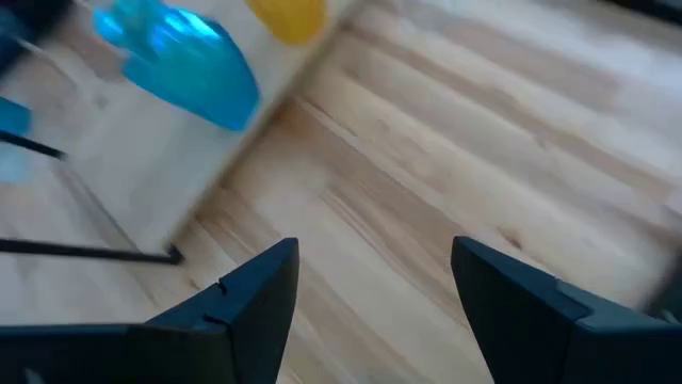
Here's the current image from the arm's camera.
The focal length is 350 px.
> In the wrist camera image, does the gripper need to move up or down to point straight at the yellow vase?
up
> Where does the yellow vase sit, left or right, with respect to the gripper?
left
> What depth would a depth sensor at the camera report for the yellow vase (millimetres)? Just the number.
311
